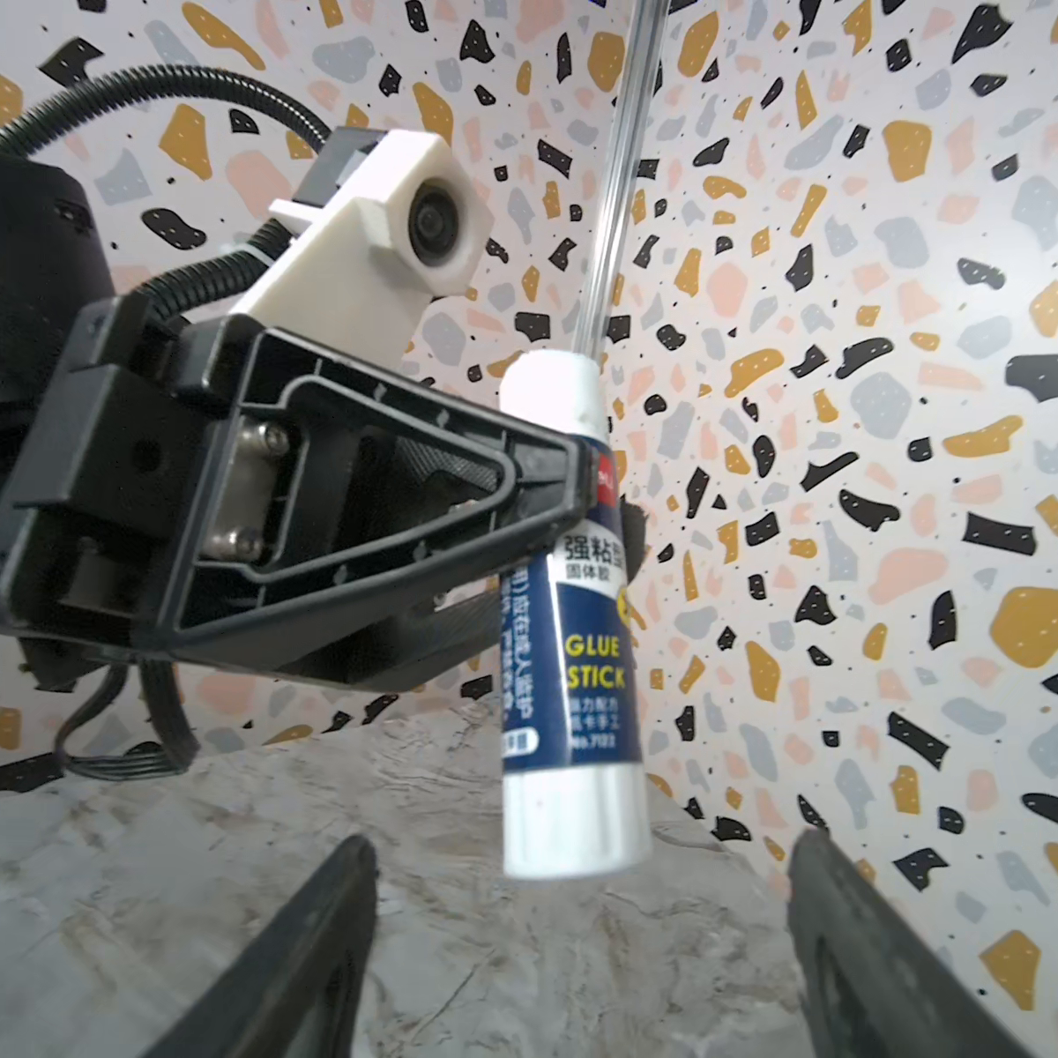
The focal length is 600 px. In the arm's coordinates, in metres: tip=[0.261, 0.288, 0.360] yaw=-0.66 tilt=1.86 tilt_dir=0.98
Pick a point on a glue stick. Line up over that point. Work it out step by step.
Glue stick: at (577, 828)
Going straight down, the gripper lands at: (578, 863)
Error right in the picture ≈ -0.001 m
Error up in the picture ≈ -0.002 m
Picture right, in the arm's axes = (cos(yaw), sin(yaw)) = (cos(-0.66), sin(-0.66)) = (0.790, -0.613)
Picture up, in the arm's axes = (-sin(yaw), cos(yaw)) = (0.613, 0.790)
Move = error right · picture right + error up · picture up = -0.001 · (0.790, -0.613) + (-0.002) · (0.613, 0.790) = (-0.002, -0.001) m
Goal = tip + move = (0.261, 0.288) + (-0.002, -0.001) = (0.259, 0.287) m
Distance to move = √((-0.002)² + (-0.001)²) = 0.002 m
Lined up before the move (within 0.02 m)? 0.002 < 0.02, so yes
